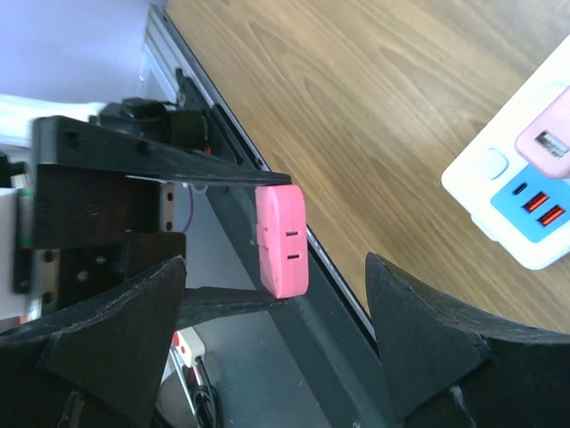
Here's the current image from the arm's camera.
Operator: How much distance separates the camera from the surface at (308, 292)?
A. 3205 mm
B. 1592 mm
C. 393 mm
D. 791 mm
Robot: C. 393 mm
Operator: Work out how far the surface at (355, 53) is from the camera's viewpoint.
A. 299 mm
B. 459 mm
Robot: A. 299 mm
Operator: Please tell me the depth of the surface at (437, 287) as seen from the camera.
A. 74 mm
B. 142 mm
C. 271 mm
D. 39 mm
Robot: C. 271 mm
Operator: What depth would a depth sensor at the camera report for the surface at (150, 358)?
A. 157 mm
B. 220 mm
C. 80 mm
D. 112 mm
Robot: D. 112 mm
Operator: Which would the camera see as farther away: the surface at (181, 270) or the surface at (337, 61)?
A. the surface at (181, 270)
B. the surface at (337, 61)
Robot: B. the surface at (337, 61)
Operator: the depth at the surface at (472, 369)?
A. 64 mm
B. 39 mm
Robot: A. 64 mm
